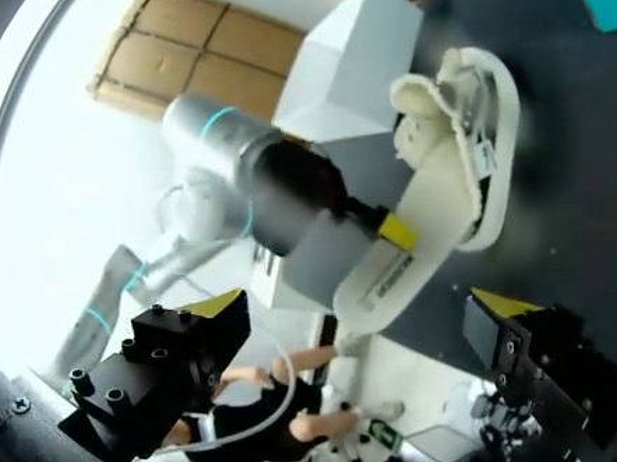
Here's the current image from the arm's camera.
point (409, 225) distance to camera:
29.0 cm.
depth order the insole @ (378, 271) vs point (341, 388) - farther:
Point (341, 388).
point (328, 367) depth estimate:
181.2 cm.
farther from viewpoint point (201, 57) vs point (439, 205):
Point (201, 57).
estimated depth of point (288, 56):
149.4 cm.
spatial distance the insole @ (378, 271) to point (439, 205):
9.1 cm.
